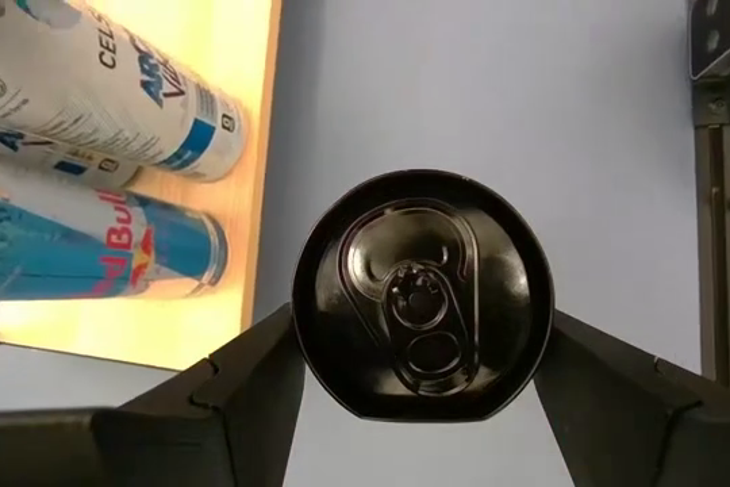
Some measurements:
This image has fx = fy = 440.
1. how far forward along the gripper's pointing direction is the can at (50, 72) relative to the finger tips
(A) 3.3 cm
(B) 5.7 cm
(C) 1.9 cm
B
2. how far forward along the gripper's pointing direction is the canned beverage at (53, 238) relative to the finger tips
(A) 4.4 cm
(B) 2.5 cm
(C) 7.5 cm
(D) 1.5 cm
A
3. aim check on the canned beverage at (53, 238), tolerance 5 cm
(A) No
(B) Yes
A
